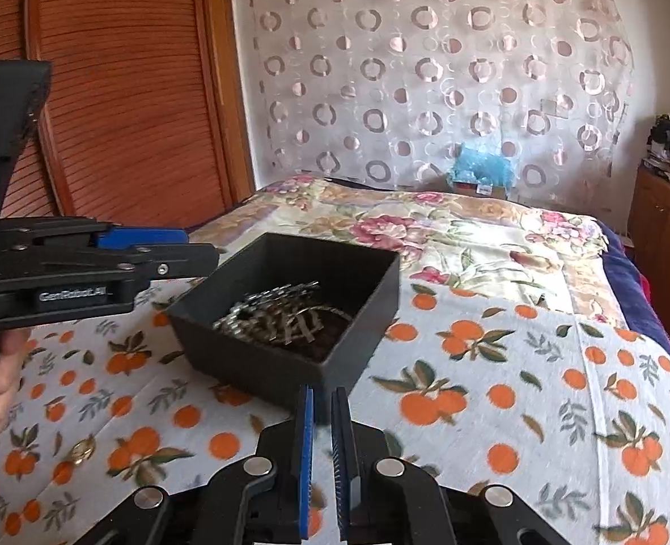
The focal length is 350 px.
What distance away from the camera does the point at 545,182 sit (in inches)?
66.01

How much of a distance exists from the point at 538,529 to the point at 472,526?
0.016m

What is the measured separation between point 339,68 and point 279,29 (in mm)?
489

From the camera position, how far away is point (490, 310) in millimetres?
279

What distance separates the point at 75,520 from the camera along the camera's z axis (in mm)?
130

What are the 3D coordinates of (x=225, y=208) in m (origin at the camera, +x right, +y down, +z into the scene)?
(-0.451, -0.273, 1.400)

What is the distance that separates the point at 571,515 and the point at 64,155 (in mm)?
1126

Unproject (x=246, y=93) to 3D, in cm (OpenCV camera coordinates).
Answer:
(-57.7, -122.7, 209.2)

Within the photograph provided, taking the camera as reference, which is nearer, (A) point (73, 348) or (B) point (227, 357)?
(B) point (227, 357)

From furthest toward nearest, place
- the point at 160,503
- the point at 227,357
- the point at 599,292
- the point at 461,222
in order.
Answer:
the point at 461,222 → the point at 599,292 → the point at 227,357 → the point at 160,503

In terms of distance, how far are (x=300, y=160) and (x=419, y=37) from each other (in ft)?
3.636

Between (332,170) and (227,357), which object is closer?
(227,357)

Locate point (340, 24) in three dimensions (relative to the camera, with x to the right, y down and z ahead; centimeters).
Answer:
(5.3, -146.6, 167.7)

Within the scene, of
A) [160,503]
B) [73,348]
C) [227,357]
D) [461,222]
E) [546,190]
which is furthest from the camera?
[546,190]

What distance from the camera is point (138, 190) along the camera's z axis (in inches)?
38.42

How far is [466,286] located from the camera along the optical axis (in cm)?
80.2

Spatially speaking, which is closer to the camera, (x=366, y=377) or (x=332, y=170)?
(x=366, y=377)

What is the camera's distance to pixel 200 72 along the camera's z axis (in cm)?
111.0

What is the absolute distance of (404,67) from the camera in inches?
67.12

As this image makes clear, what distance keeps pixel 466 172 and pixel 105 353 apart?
1926 mm

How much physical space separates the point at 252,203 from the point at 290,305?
1.141 meters

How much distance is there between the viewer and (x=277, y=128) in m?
2.162

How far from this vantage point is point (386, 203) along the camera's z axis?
1313 millimetres
